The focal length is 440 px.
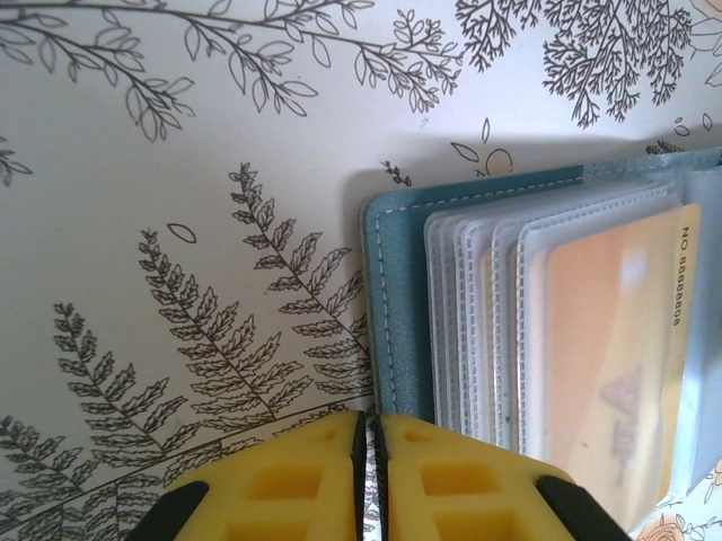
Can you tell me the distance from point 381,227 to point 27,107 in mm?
60

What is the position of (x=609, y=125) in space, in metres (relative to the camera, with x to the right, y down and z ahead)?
(0.061, -0.036, 0.109)

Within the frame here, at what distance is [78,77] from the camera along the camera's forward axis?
0.217 ft

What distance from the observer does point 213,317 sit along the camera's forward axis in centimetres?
8.2

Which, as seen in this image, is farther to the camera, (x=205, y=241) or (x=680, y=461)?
(x=680, y=461)

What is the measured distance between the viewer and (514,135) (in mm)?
99

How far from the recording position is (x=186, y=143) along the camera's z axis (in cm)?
7.4

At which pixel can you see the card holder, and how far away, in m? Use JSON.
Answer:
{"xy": [394, 303], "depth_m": 0.089}

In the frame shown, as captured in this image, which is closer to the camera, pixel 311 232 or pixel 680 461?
pixel 311 232

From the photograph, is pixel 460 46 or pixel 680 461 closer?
pixel 460 46

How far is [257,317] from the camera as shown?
85 mm

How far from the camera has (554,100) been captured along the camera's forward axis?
0.101 metres

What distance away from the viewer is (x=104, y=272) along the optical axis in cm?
7.3

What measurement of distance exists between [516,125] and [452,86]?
1.9 centimetres

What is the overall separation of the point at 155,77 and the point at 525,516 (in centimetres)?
8.4

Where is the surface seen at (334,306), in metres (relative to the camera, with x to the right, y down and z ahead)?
(-0.006, 0.007, 0.091)

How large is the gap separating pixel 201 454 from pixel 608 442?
0.092m

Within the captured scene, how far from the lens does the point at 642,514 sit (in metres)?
0.120
